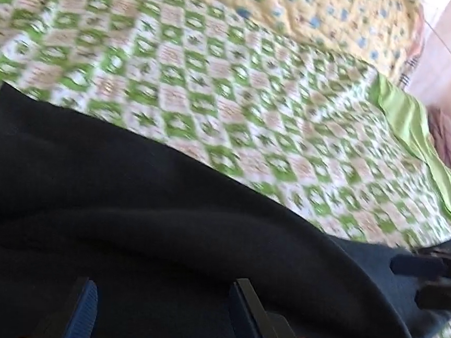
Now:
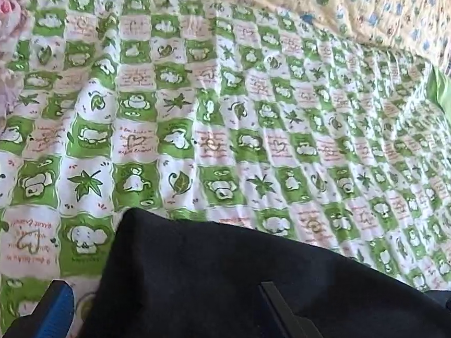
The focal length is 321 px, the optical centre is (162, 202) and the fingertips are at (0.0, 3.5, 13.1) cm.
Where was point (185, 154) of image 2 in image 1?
[80, 88]
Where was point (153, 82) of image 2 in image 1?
[73, 41]
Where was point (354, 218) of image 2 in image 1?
[241, 162]
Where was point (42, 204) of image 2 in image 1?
out of view
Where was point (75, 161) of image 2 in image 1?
out of view
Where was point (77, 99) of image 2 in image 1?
[5, 43]
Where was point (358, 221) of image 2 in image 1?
[245, 164]
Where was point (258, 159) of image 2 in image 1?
[149, 103]
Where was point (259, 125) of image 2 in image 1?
[160, 81]
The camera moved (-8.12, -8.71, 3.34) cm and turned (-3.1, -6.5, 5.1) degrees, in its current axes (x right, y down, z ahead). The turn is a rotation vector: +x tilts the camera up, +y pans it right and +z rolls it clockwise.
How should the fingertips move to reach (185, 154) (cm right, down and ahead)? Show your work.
Match in image 1: (80, 88)
Lens distortion: too large to triangulate
Estimated depth ≈ 28.0 cm
Right of the camera = (x - centre x) · depth / focal length = (185 - 162) · 28.0 / 321 = 2.0 cm
Down from the camera = (y - centre y) · depth / focal length = (154 - 202) · 28.0 / 321 = -4.2 cm
From the fingertips = (right, down, depth) - fingertips = (2.0, -4.2, 28.0) - (0.0, 3.5, 13.1) = (2.0, -7.7, 14.9) cm
Is that point where the fingertips would close? no
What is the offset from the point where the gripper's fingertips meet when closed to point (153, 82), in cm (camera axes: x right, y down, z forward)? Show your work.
Match in image 1: (73, 41)
Lens distortion: too large to triangulate
Estimated depth ≈ 32.6 cm
Right of the camera ≈ -0.9 cm
Down from the camera ≈ -12.8 cm
From the fingertips = (right, down, depth) - fingertips = (-0.9, -12.8, 32.6) - (0.0, 3.5, 13.1) = (-0.9, -16.3, 19.5) cm
Is that point where the fingertips would close? no
